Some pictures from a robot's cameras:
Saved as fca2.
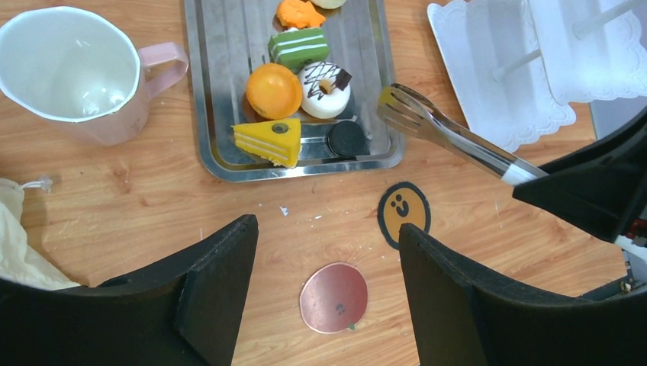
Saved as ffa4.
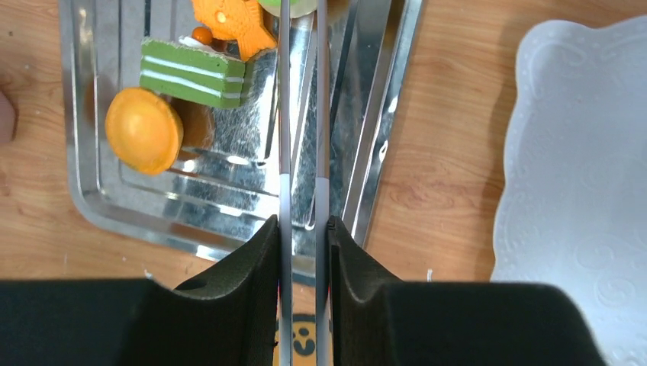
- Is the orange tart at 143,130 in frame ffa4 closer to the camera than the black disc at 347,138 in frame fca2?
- Yes
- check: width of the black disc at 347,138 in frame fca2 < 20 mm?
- No
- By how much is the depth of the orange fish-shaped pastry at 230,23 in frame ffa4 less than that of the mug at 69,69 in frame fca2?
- 60 mm
